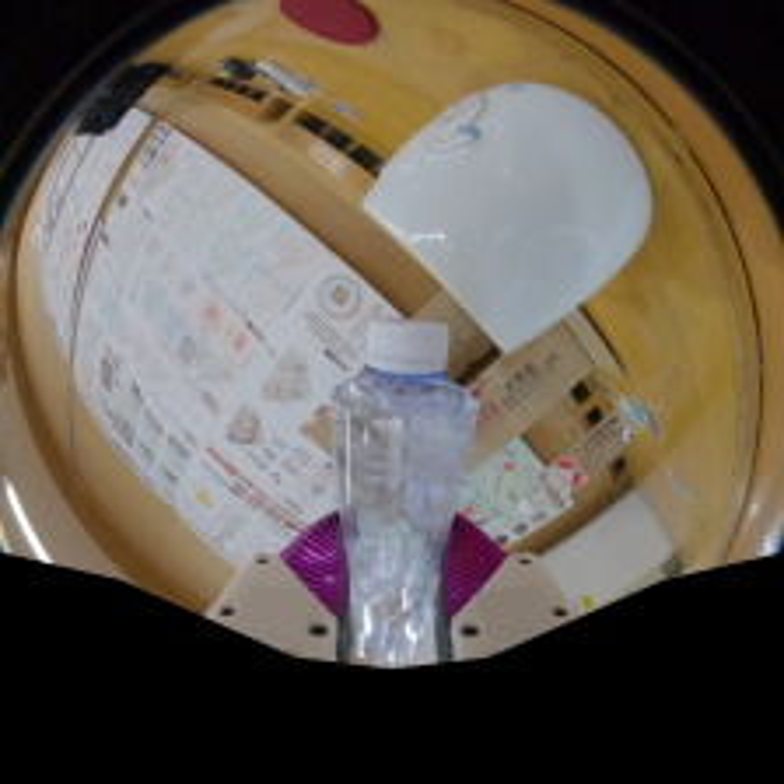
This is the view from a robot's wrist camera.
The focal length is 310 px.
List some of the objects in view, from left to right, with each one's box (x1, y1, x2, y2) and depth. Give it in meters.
1. printed paper sheet: [77, 126, 399, 567], 0.616 m
2. printed paper sheet: [458, 438, 574, 546], 0.711 m
3. cardboard box: [469, 322, 592, 469], 0.381 m

